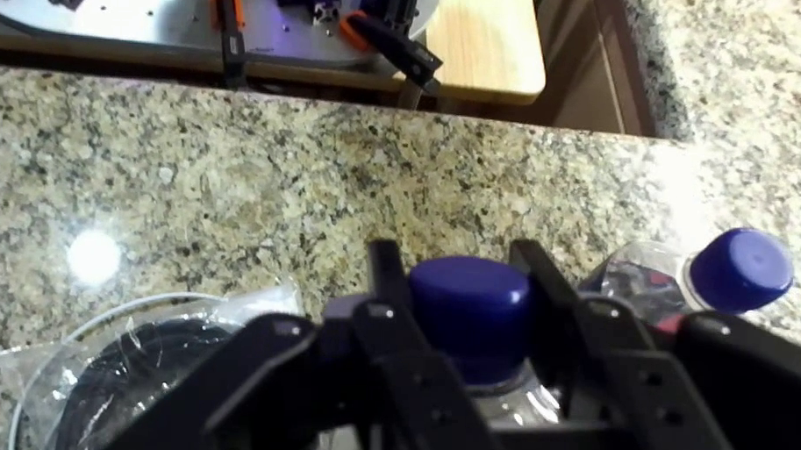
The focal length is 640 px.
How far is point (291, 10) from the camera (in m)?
0.59
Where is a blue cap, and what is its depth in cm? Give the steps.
Pixel: (743, 265)
Opposite edges: (704, 300), (780, 243)
Size in pixels = √((780 − 704)² + (300 − 243)²) = 95 px
Actual size ≈ 3.5 cm
Distance from the camera = focal length × actual size ÷ size in pixels = 640 × 3.5 ÷ 95 = 23.6 cm
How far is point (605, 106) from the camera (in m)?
0.70
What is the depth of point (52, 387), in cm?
36.0
